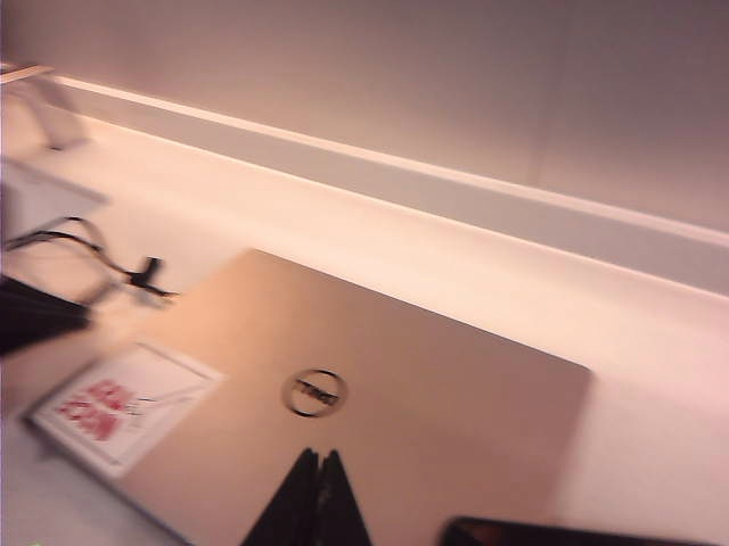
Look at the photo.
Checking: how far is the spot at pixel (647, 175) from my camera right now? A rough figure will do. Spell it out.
Eighteen inches.

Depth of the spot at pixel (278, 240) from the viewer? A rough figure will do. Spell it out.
Twenty-one inches.

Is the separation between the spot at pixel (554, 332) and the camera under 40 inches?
Yes.

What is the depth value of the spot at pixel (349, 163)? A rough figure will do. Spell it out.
Twenty-three inches.

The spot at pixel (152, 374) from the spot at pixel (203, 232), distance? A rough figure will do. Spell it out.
Nine inches.

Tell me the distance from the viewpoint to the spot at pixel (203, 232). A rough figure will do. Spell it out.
Twenty-two inches.

